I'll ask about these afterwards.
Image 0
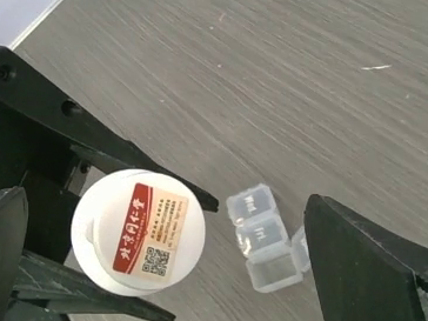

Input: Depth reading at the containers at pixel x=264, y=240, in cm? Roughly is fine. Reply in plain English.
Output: 43 centimeters or so.
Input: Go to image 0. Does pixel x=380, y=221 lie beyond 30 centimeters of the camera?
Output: yep
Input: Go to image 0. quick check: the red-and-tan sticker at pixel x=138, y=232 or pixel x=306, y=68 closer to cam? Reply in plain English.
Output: Pretty sure it's the red-and-tan sticker at pixel x=138, y=232.
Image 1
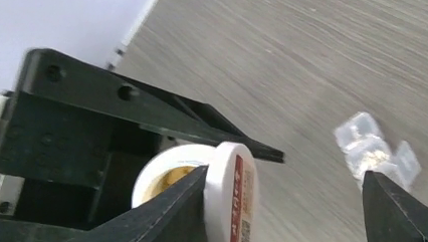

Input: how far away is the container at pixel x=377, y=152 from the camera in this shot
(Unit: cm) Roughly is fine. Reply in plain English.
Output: Somewhere near 39 centimeters.
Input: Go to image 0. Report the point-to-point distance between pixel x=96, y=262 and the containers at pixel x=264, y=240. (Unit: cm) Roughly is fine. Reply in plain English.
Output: About 27 centimeters apart.
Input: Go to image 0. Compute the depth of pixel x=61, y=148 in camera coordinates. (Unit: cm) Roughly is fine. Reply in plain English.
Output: Depth: 26 centimeters.
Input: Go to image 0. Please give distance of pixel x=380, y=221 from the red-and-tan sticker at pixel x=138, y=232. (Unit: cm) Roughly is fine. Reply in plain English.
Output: Estimated: 30 centimeters.
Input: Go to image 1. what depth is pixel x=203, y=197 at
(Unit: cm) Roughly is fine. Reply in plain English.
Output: Estimated at 14 centimeters.
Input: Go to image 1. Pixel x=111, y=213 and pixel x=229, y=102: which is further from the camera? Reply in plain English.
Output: It's pixel x=229, y=102.
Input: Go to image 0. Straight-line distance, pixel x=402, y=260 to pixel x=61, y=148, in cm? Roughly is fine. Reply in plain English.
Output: ~20 centimeters
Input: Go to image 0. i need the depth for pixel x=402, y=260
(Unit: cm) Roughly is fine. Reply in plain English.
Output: Approximately 10 centimeters.
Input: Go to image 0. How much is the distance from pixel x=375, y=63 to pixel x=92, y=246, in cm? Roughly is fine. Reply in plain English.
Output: Around 39 centimeters, point to point.
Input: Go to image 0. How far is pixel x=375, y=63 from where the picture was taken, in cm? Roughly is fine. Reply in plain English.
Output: 48 centimeters, roughly.
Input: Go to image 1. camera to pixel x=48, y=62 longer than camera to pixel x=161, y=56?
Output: nope
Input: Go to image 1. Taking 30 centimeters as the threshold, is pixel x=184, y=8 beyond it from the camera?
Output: yep
